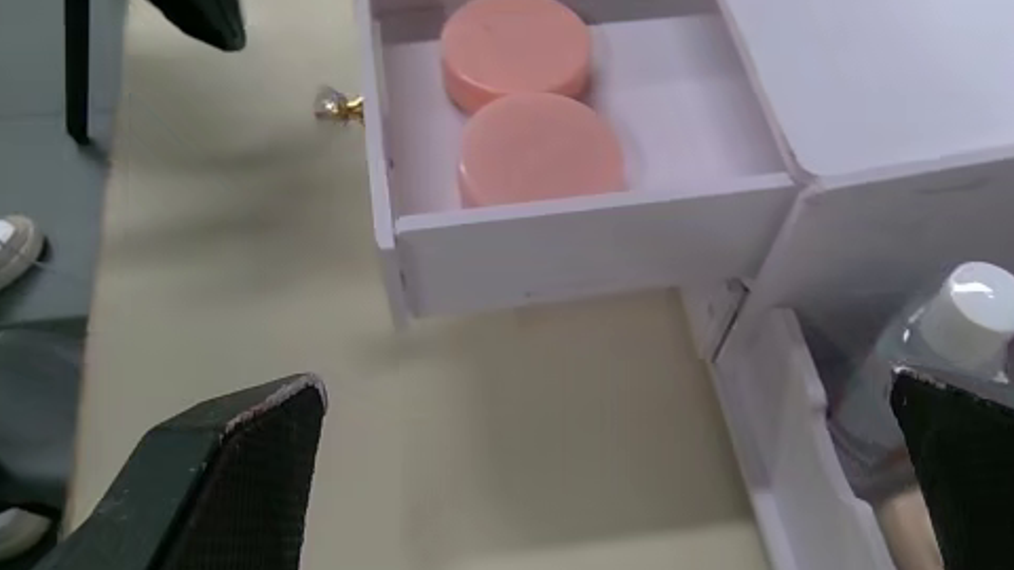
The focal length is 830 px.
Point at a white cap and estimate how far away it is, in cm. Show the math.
Pixel: (979, 309)
Edge pixels: (942, 358), (1009, 274)
Size in the image = √((1009 - 942)² + (358 - 274)²) = 107 px
Physical size ≈ 2.8 cm
Depth = focal length · physical size / size in the image = 830 · 2.8 / 107 = 21.7 cm
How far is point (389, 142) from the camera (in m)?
0.28
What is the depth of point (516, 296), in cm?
25.5
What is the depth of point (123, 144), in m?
0.37
